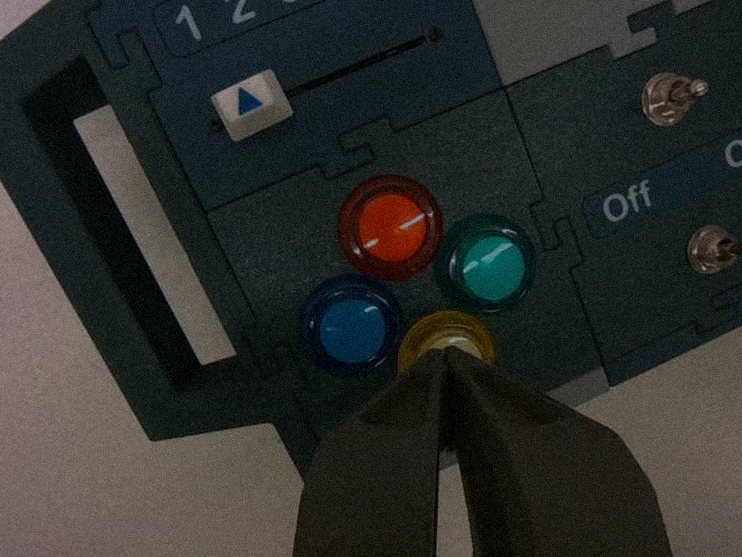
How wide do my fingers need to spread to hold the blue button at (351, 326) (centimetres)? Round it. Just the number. 3
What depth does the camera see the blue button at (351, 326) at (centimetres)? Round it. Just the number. 15
